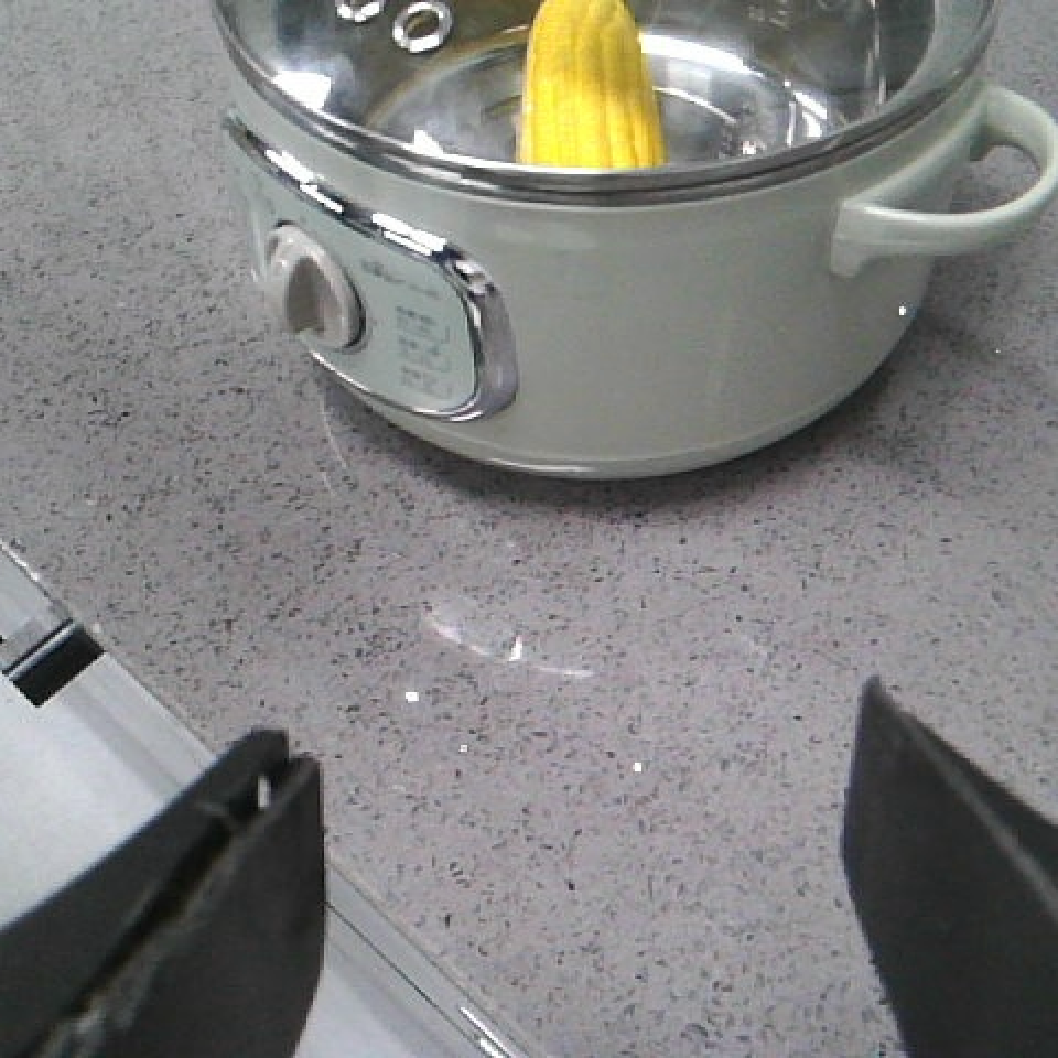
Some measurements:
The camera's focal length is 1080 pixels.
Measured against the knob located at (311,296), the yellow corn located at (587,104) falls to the right in the image.
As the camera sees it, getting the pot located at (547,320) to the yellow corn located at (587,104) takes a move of 0.01 meters right, 0.08 meters up and 0.06 meters forward.
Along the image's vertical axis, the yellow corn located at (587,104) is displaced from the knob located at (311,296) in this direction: up.
